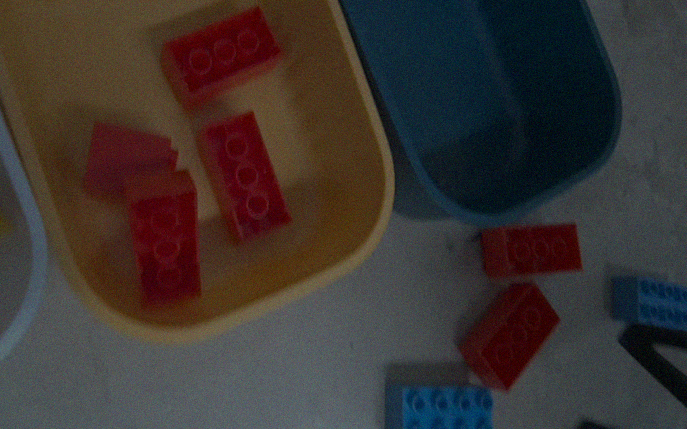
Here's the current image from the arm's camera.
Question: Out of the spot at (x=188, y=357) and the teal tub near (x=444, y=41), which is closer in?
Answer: spot at (x=188, y=357)

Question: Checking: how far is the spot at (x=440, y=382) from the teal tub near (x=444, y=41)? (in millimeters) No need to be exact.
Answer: 218

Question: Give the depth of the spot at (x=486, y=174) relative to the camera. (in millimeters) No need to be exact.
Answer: 340

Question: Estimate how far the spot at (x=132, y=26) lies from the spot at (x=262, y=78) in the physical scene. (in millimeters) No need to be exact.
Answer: 79

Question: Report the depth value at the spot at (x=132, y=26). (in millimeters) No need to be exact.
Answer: 245

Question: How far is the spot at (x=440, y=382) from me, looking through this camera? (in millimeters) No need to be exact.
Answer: 308

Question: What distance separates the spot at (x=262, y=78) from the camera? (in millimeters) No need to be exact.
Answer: 278

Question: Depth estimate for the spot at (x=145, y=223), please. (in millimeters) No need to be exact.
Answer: 206

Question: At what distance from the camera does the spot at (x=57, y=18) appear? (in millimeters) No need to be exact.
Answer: 226

